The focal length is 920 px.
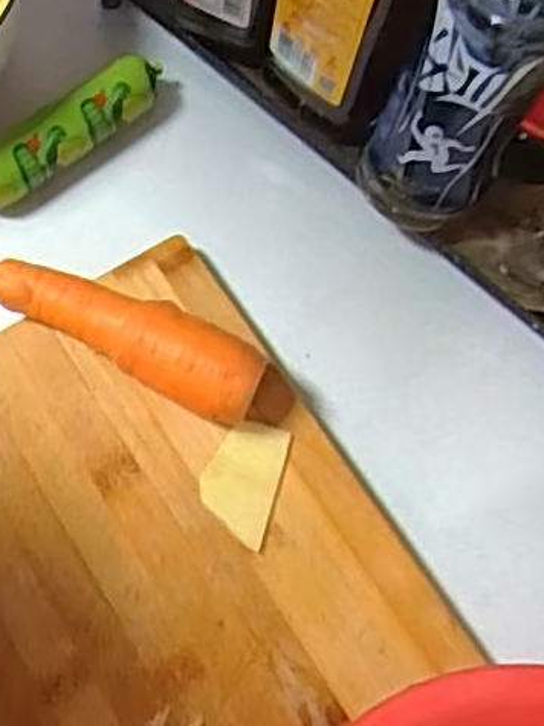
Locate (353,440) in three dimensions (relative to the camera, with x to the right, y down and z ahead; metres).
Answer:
(0.042, 0.040, 0.485)

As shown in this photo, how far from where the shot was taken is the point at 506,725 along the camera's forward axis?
1.268 feet

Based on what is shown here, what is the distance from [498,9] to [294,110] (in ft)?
0.619

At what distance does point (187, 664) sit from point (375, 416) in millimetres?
158

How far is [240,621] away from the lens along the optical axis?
0.429 meters

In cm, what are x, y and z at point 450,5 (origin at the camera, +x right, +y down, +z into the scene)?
(7.1, -14.3, 36.9)

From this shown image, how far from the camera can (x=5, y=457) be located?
1.449ft

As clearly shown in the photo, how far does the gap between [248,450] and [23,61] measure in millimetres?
308

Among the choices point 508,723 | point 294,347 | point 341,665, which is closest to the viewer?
point 508,723

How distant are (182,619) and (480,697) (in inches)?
5.27

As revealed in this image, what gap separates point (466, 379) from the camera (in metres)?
0.497

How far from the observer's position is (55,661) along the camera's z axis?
41.3cm

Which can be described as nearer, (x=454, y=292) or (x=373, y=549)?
(x=373, y=549)

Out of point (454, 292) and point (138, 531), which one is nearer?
point (138, 531)

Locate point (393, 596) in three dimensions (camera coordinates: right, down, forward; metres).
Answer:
(0.056, 0.109, 0.441)

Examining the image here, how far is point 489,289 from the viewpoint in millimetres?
508

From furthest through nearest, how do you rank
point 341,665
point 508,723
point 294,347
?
point 294,347
point 341,665
point 508,723

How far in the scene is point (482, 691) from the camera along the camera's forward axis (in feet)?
1.211

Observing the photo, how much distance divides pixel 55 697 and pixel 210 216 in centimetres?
26.4

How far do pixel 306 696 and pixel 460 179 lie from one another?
251mm

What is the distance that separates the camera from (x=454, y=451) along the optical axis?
1.596ft

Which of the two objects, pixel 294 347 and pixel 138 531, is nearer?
pixel 138 531

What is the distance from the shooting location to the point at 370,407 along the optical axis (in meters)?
0.491
